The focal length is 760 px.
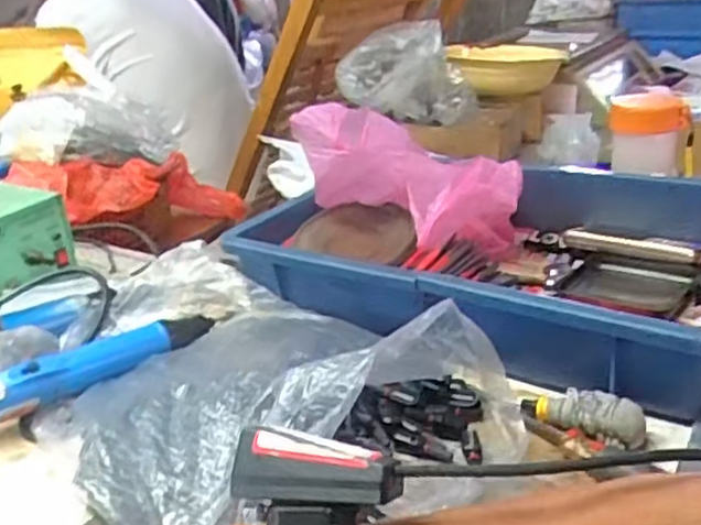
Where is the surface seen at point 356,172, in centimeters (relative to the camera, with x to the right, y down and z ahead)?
(0.5, -8.1, 68.2)

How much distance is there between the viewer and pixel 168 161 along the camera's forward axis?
1166 mm

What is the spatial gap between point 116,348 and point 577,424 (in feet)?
1.175

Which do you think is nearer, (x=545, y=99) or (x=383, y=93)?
(x=383, y=93)

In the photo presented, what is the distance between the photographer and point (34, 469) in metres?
0.540

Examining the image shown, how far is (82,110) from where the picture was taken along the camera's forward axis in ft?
3.465

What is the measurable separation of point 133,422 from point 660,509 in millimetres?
337

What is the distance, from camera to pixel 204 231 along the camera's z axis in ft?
4.063

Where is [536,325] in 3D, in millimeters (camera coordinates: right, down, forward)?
(128, 43, 530)

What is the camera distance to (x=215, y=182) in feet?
5.963

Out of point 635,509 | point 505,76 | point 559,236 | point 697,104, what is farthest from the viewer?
point 505,76

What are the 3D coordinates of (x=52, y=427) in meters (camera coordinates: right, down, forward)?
(-0.219, 0.121, 0.559)

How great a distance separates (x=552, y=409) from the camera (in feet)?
1.689

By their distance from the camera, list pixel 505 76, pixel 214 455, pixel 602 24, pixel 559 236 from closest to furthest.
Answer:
1. pixel 214 455
2. pixel 559 236
3. pixel 505 76
4. pixel 602 24

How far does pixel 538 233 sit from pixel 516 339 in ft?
0.774

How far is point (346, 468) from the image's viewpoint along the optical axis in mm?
316

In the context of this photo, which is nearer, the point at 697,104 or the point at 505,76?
the point at 697,104

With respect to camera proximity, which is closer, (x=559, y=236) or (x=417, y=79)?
(x=559, y=236)

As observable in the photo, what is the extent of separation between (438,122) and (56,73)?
60.8cm

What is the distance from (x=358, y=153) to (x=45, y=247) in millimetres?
351

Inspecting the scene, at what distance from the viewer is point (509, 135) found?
1.078 metres

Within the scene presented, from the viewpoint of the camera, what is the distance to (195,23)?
5.399ft

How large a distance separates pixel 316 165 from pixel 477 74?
0.431 metres
